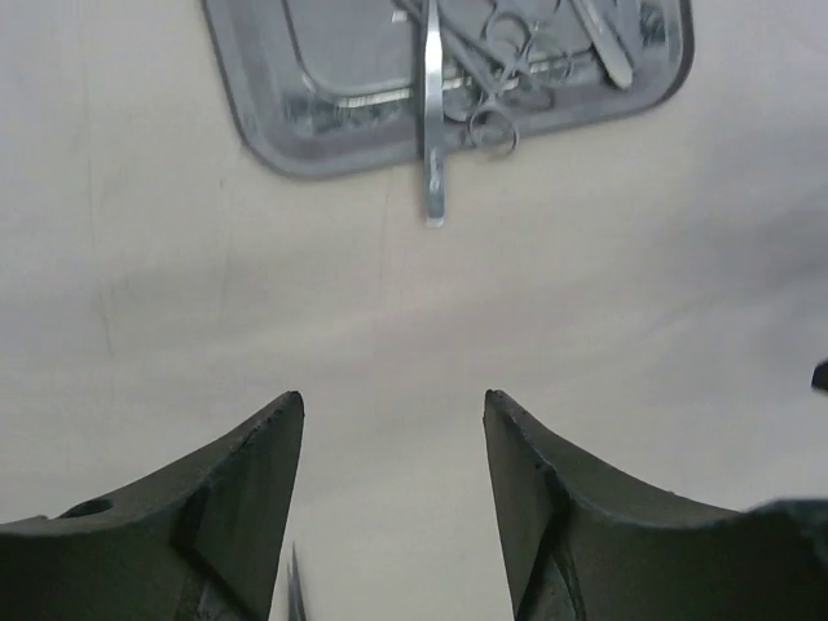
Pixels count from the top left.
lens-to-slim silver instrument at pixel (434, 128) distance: 25.8 cm
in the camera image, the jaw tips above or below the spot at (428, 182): below
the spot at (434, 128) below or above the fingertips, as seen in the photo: above
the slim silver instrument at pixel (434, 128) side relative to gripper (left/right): right
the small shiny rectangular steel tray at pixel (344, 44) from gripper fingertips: 18.9 cm
